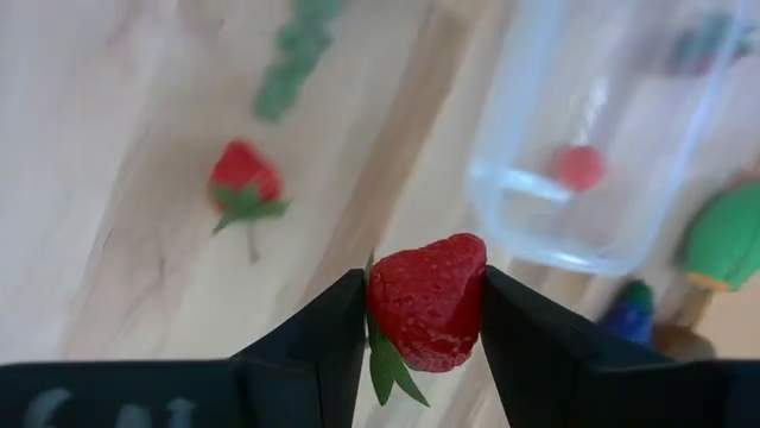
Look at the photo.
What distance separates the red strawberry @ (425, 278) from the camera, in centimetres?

9.1 cm

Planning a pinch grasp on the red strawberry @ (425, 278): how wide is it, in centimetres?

2.7 cm

